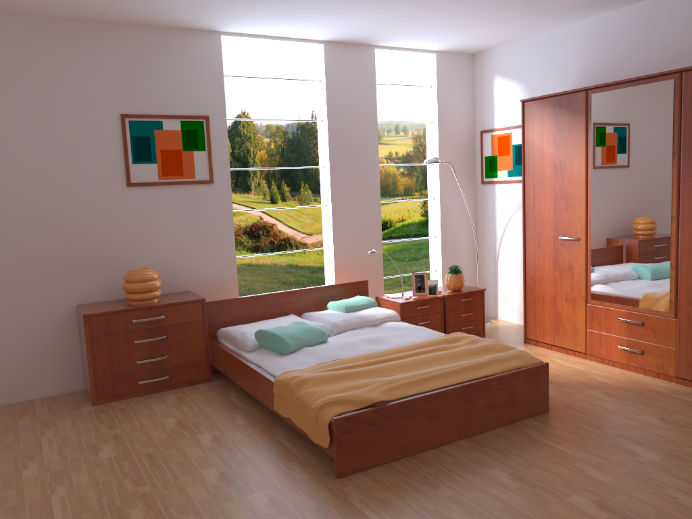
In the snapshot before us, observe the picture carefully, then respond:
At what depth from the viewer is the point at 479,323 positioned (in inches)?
206

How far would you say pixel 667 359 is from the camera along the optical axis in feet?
12.9

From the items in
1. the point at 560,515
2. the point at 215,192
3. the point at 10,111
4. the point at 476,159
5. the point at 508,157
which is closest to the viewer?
the point at 560,515

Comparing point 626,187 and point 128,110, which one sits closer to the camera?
point 626,187

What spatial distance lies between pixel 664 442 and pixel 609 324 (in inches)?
53.0

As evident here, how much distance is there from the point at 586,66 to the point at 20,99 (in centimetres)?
418

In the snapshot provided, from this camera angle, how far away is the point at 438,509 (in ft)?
8.30

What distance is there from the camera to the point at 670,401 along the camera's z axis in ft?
11.8

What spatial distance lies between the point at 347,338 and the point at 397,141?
13.0 feet

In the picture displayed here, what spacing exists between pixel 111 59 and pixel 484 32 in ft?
9.68

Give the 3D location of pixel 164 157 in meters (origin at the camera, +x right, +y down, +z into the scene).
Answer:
(-1.35, -0.76, 4.47)

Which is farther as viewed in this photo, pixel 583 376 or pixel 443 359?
pixel 583 376

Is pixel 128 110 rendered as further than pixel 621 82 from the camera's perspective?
Yes

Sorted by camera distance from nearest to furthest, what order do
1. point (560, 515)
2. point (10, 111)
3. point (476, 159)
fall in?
1. point (560, 515)
2. point (10, 111)
3. point (476, 159)

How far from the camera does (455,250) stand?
5943 millimetres

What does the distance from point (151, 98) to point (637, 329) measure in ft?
12.5

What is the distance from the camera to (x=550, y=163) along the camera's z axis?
15.1 feet

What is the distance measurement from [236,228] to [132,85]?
9.24ft

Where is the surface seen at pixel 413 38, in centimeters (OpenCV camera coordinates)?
(57, -188, 511)

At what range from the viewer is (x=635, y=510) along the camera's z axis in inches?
96.5

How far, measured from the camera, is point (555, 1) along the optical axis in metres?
4.22

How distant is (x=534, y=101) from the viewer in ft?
15.3

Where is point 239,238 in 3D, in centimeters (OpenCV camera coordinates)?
(-124, -24, 701)
